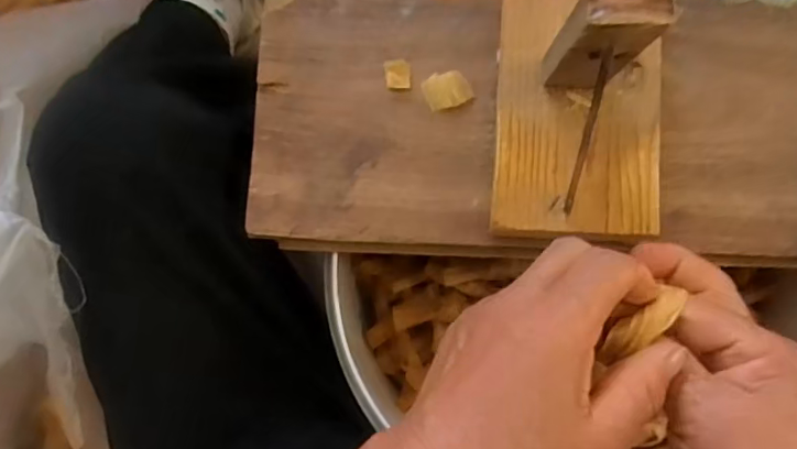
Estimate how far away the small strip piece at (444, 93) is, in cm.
36.7
